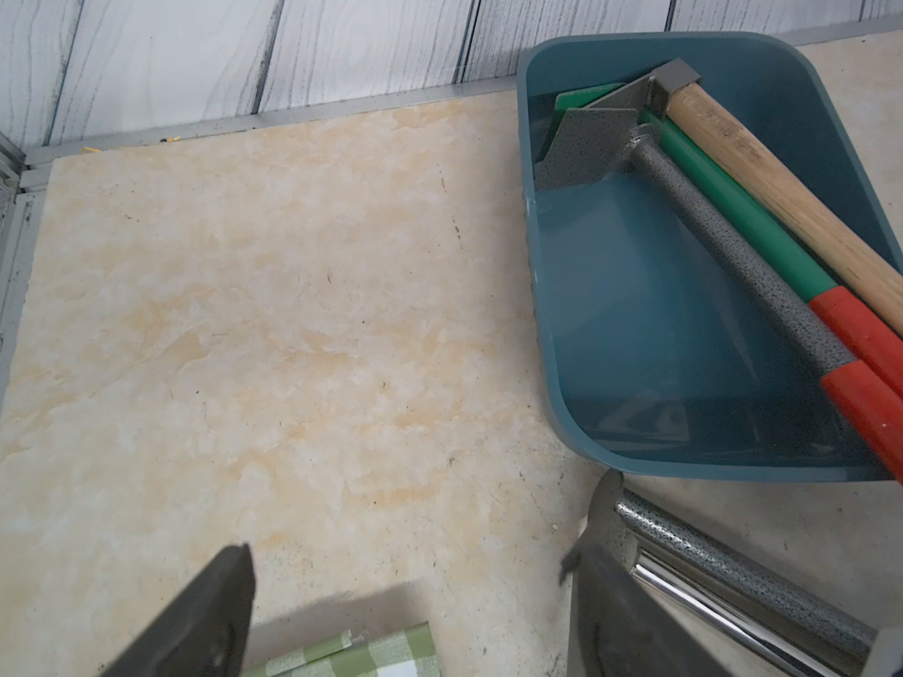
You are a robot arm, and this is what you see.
[request] Determine the axial distance between the fingertips and the speckled grey shaft at column 740, row 261. (Unit: cm) Reply in plain English.
[reply] It's 21.2 cm.
[request] What's the spacing between the jaw tips and the red grip at column 852, row 394 in cm? Reply in plain English.
[reply] Something like 29.1 cm.
[request] To grab the speckled grey shaft at column 740, row 261, do I steer left or right? Reply in plain English.
[reply] Going by the photo, right.
